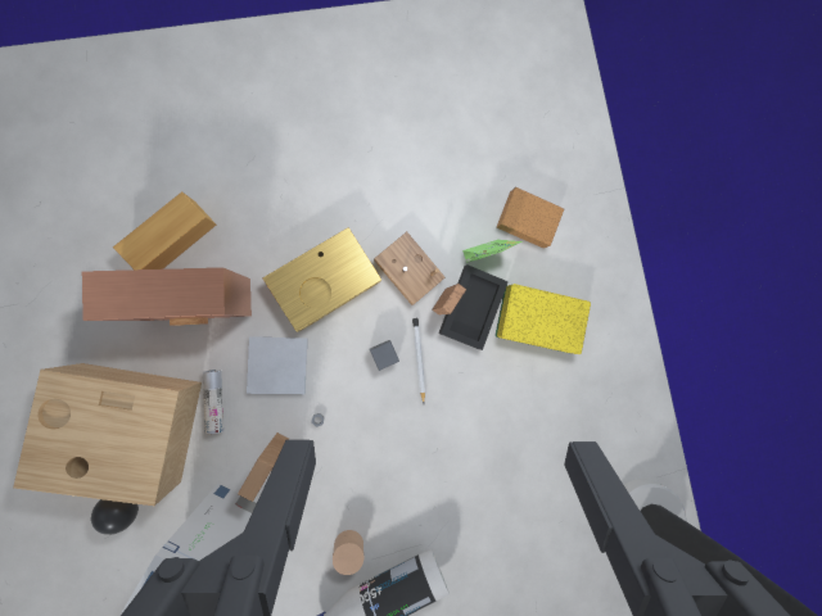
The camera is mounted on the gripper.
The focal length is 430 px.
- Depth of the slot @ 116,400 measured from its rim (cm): 0.4 centimetres
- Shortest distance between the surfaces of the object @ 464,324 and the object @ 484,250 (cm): 0.5 centimetres
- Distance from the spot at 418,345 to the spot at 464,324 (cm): 5.9 centimetres
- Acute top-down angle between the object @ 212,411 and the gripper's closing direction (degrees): 87 degrees
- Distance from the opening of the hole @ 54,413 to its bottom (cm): 0.6 centimetres
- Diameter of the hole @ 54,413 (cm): 2.8 centimetres
